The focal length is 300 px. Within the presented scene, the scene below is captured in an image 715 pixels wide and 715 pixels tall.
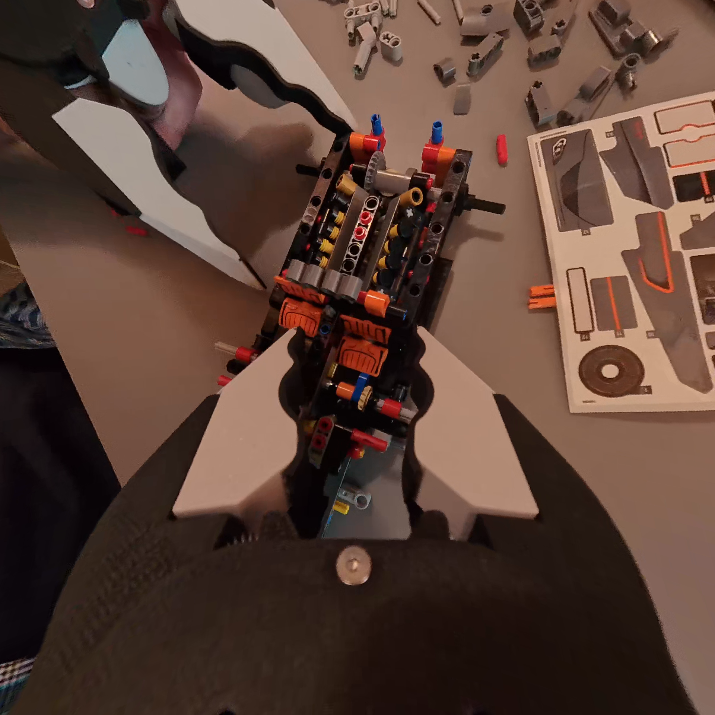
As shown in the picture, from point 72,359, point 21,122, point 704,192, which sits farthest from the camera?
point 72,359

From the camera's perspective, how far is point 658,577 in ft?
0.422

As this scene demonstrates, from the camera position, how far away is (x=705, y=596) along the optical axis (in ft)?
0.408

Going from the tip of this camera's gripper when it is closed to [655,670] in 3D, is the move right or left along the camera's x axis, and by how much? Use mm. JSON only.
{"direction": "right", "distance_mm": 42}

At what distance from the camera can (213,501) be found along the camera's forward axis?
0.205 feet

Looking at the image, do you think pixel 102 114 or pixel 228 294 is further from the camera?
pixel 228 294

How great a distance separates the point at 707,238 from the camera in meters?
0.136

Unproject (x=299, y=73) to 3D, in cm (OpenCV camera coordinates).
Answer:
(-2.8, -13.6, 14.3)

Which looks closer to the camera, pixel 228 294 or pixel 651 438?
pixel 651 438

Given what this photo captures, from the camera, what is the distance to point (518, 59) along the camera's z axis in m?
0.174

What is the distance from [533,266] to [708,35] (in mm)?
148

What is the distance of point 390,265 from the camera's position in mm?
140

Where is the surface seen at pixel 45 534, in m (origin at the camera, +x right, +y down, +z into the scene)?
(-0.183, 0.104, 0.176)

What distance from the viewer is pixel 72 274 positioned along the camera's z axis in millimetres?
220

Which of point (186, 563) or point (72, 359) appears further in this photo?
point (72, 359)

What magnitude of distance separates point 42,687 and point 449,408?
8.8 cm

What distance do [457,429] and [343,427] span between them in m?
0.070

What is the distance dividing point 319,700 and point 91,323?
0.851 ft

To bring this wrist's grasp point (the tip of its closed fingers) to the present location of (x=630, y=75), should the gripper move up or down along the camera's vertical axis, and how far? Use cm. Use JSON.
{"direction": "up", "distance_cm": 13.1}

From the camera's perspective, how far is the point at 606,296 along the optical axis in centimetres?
14.1

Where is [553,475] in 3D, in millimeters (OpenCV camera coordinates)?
(45, 27, 68)

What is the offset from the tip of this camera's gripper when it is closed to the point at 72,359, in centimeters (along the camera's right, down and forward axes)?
(-19.9, 1.6, 5.6)

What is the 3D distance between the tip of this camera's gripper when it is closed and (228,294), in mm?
96

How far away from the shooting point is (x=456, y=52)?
0.182 meters

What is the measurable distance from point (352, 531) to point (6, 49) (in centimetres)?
23.8

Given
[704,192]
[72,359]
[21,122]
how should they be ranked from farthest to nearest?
[72,359] > [704,192] > [21,122]
